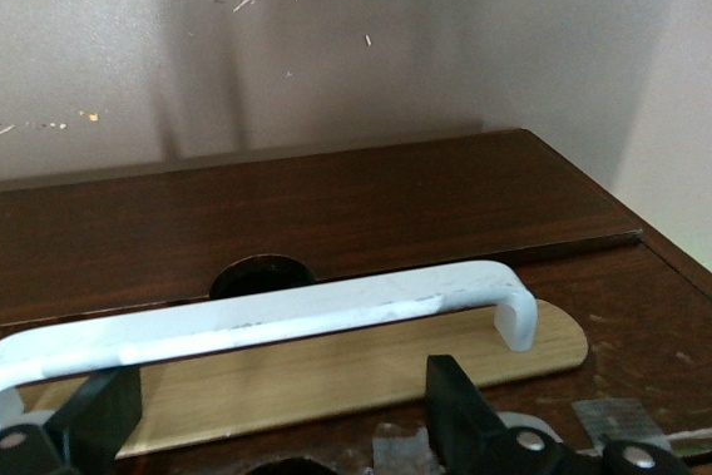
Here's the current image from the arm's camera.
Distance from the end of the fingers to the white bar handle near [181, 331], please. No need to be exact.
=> Roughly 49 millimeters.
